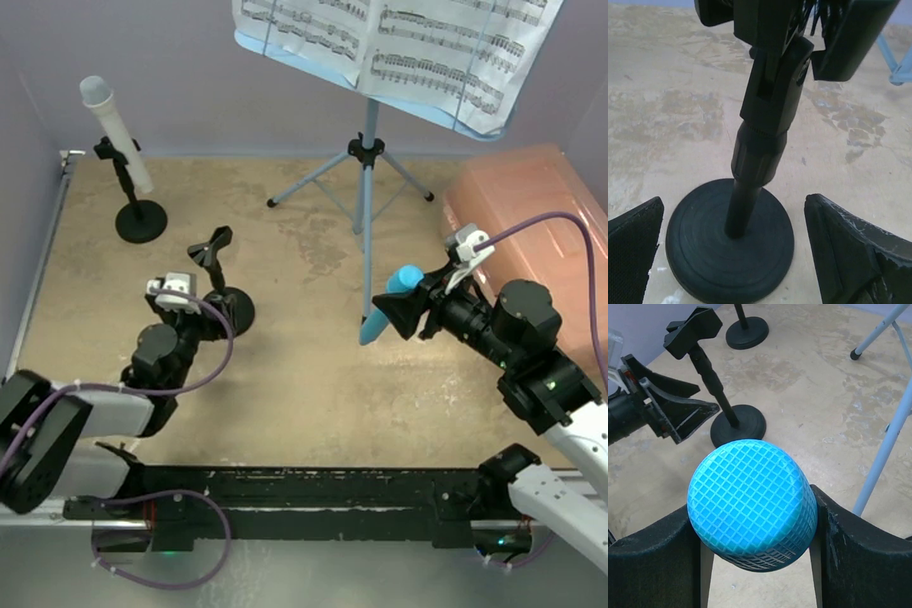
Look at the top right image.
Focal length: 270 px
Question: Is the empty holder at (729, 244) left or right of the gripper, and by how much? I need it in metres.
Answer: Left by 0.010 meters

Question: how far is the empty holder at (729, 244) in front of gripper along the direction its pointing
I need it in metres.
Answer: 0.013 meters

